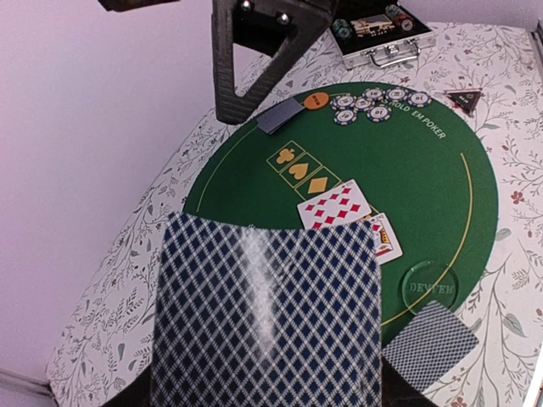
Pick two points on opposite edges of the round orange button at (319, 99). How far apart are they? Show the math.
Real span ~ 4.9 cm
Edge pixels: (304, 106), (329, 96)
Apparent span = sqrt((329 - 304)**2 + (106 - 96)**2) = 27 px
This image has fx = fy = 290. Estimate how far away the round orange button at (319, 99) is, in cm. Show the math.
Distance = focal length * real span / apparent span = 290 * 4.9 / 27 = 52.6 cm
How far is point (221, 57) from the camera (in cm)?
13.4
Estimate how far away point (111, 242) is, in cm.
54.9
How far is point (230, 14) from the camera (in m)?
0.124
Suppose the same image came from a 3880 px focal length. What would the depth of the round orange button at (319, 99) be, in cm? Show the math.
Distance = focal length * real span / apparent span = 3880 * 4.9 / 27 = 704.1 cm
